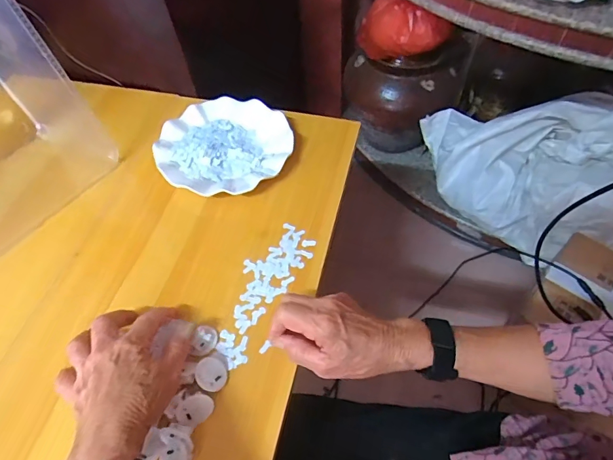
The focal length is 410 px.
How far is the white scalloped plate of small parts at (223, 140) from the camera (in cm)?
57.6
